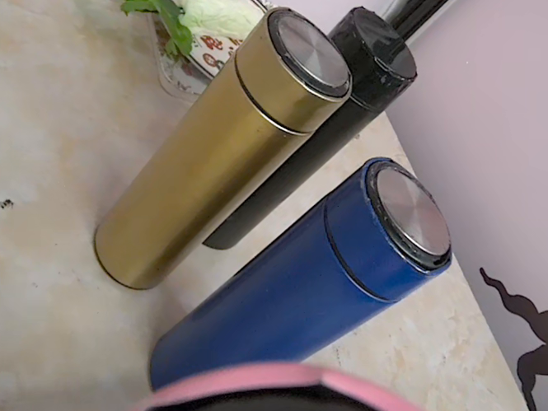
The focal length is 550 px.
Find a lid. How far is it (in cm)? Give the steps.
Location: (382, 64)
Endpoints: (335, 26), (401, 92)
Span in pixels = √((401 - 335)² + (92 - 26)²) = 93 px
Real span ≈ 5.9 cm
Distance = focal length × real span / span in pixels = 550 × 5.9 / 93 = 34.9 cm
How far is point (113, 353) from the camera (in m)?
0.38
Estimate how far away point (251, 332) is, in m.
0.31
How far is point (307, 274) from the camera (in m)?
0.28
